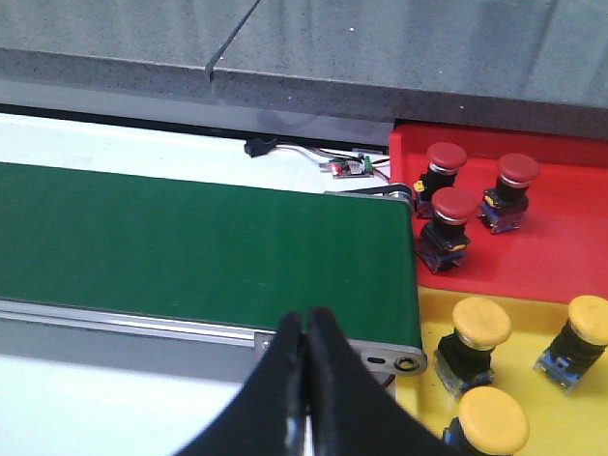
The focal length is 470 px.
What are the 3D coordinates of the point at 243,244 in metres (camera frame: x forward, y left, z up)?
(0.373, 0.048, -0.013)

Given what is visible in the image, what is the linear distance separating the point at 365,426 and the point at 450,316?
1.168ft

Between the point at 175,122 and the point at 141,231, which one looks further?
the point at 175,122

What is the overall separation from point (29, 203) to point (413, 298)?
32.0 cm

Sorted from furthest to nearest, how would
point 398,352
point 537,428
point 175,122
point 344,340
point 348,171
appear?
point 175,122
point 348,171
point 537,428
point 398,352
point 344,340

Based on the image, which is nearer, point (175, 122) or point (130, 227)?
point (130, 227)

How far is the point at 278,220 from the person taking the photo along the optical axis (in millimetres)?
395

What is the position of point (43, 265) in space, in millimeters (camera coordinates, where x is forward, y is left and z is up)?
(350, 190, -27)

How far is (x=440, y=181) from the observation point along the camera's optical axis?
1.517ft

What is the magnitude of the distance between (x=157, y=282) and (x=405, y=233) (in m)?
0.20

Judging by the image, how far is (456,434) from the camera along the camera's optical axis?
28.7 centimetres

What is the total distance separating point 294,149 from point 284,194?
0.19m

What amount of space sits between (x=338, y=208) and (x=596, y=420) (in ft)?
0.81

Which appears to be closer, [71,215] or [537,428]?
[537,428]

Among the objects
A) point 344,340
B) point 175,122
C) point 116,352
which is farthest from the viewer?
point 175,122

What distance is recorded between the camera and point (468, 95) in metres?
0.52

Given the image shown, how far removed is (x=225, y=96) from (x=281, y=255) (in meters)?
0.28

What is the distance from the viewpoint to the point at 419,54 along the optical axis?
59.3 centimetres

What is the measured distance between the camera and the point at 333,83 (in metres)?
0.53

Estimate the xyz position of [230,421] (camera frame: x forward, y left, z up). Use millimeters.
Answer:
(72, 11, -29)

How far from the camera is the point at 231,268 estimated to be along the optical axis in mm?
355

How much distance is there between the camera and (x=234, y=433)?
0.224 ft

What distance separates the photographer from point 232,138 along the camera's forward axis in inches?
24.15
